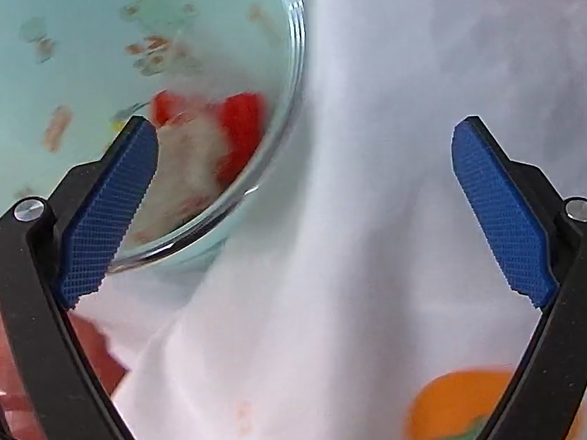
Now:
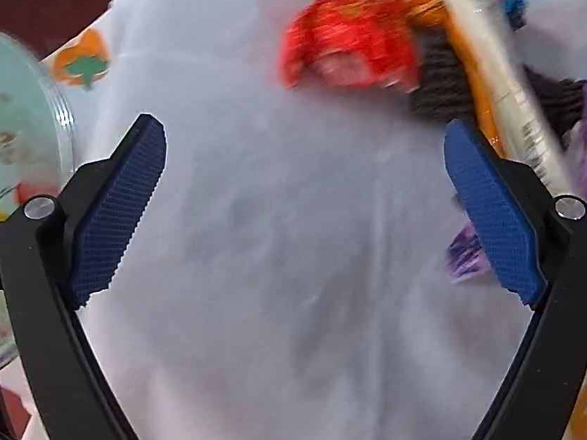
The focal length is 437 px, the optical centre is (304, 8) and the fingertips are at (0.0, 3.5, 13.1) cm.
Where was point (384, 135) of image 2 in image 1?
out of view
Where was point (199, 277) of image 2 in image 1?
[457, 85]
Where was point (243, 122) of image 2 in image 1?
out of view
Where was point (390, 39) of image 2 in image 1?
out of view
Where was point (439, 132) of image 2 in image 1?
out of view
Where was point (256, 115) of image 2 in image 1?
out of view
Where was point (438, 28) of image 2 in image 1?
out of view
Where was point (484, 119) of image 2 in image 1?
out of view
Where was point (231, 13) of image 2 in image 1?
out of view
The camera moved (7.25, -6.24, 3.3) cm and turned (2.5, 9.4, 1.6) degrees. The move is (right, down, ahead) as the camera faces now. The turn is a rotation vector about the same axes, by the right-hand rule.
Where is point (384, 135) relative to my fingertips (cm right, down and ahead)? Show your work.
In image 1: out of view, so can't triangulate
Depth by eye ≈ 19.5 cm
Right of the camera ≈ 3.7 cm
Down from the camera ≈ 5.9 cm
From the fingertips = (right, down, depth) - fingertips = (3.7, 5.9, 19.5) - (0.0, 3.5, 13.1) = (3.7, 2.4, 6.4) cm
Between the fingers? no
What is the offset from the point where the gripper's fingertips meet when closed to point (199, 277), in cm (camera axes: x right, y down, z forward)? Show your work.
In image 1: (457, 85)
Lens distortion: too large to triangulate
Depth by eye ≈ 13.6 cm
Right of the camera ≈ -3.9 cm
Down from the camera ≈ 10.0 cm
From the fingertips = (right, down, depth) - fingertips = (-3.9, 10.0, 13.6) - (0.0, 3.5, 13.1) = (-3.9, 6.5, 0.5) cm
Between the fingers? no
